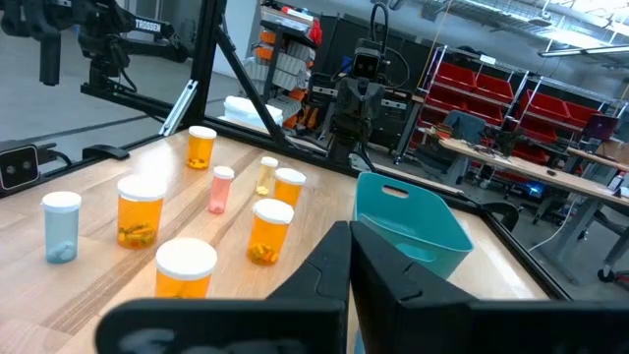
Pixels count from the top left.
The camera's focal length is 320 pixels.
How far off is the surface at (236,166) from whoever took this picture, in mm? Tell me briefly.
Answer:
The surface at (236,166) has a depth from the camera of 613 mm.
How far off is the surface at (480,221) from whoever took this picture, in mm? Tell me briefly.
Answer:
The surface at (480,221) has a depth from the camera of 723 mm.
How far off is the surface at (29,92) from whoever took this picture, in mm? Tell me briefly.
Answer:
The surface at (29,92) has a depth from the camera of 2532 mm.
